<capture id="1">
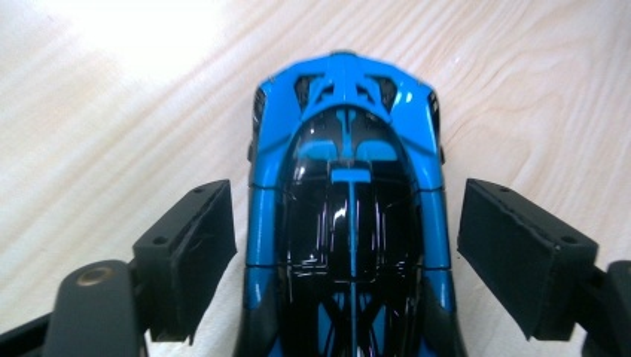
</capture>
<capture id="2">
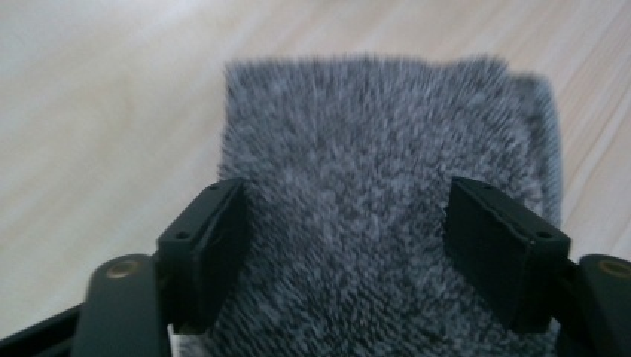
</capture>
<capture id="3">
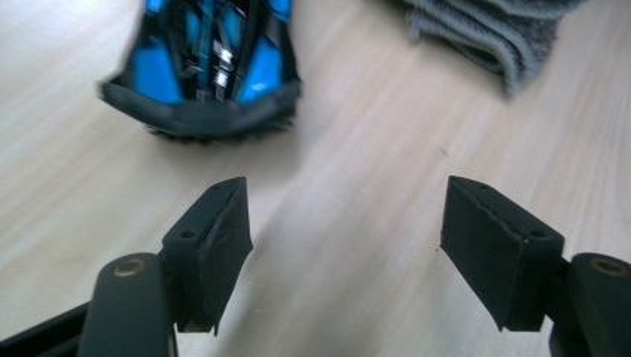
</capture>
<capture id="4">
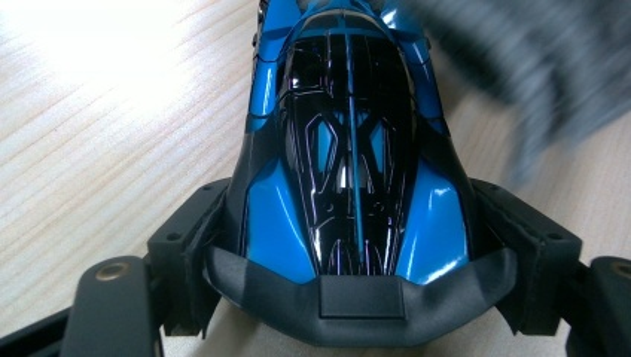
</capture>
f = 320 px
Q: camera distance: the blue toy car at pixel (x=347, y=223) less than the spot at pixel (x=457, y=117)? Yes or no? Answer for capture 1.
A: Yes.
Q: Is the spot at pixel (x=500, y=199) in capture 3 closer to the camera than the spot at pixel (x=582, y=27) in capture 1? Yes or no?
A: Yes.
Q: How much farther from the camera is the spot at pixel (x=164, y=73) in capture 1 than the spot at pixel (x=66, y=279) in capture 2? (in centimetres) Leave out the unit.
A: 3.3
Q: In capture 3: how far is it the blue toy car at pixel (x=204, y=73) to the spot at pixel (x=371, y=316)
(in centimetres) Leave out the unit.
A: 11.0
